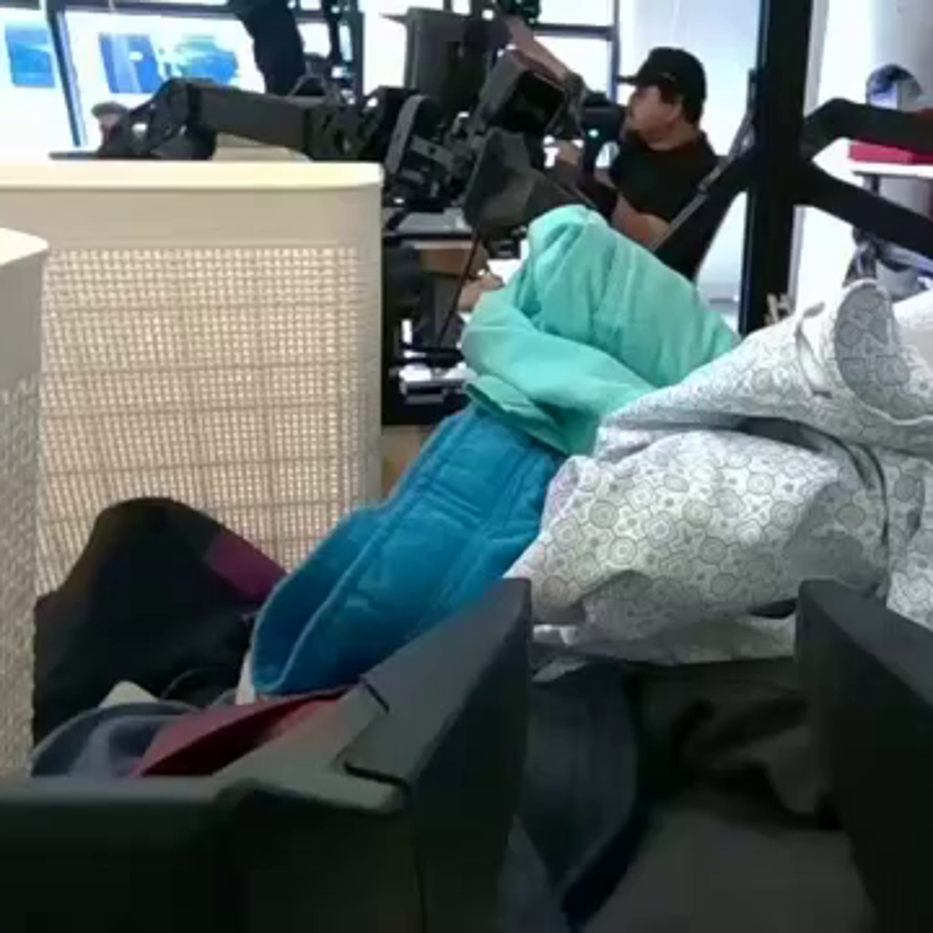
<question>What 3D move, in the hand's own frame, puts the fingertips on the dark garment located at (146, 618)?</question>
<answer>8.1 inches left, 5.1 inches down and 8.8 inches forward</answer>
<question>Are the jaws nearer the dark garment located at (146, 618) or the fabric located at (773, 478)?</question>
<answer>fabric</answer>
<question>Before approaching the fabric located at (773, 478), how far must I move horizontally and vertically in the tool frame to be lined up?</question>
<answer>1.6 inches right and 1.1 inches down</answer>
